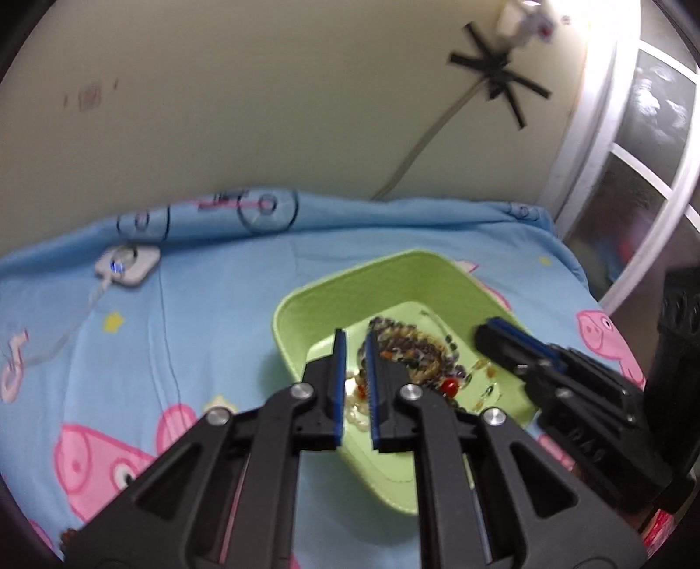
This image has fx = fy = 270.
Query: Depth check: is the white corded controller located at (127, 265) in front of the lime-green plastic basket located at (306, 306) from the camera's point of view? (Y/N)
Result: N.
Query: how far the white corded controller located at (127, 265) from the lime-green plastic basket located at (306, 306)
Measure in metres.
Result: About 0.230 m.
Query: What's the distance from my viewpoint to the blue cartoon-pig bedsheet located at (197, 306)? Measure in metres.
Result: About 0.222 m.
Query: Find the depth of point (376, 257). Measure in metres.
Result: About 0.302 m.
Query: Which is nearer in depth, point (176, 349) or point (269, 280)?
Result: Point (176, 349).
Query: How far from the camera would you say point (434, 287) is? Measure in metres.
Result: About 0.253 m.
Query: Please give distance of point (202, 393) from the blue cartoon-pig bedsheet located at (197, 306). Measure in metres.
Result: About 0.087 m.
